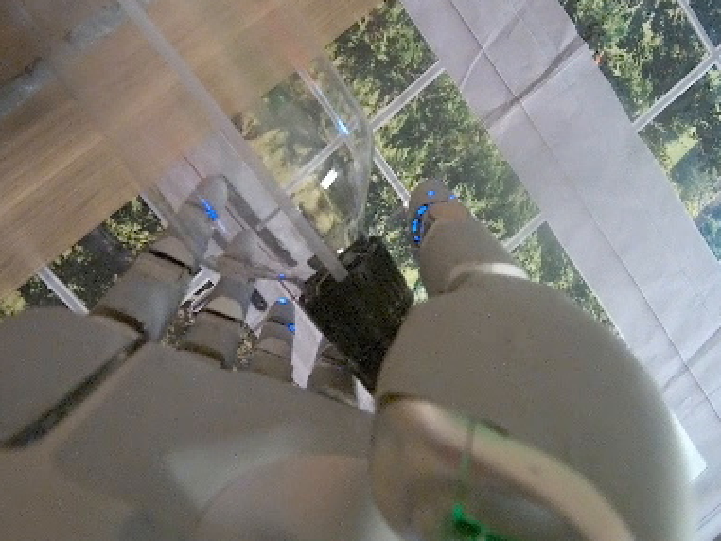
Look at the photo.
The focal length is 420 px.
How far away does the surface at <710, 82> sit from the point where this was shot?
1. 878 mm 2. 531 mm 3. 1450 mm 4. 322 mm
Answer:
2
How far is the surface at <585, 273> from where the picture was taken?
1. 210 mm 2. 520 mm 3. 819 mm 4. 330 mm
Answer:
2
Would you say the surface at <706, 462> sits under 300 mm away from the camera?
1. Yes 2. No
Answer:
2
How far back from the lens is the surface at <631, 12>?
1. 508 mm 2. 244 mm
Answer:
1
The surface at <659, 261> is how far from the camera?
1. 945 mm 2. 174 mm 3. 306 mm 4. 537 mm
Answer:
4
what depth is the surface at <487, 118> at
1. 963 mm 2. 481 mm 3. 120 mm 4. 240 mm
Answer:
2
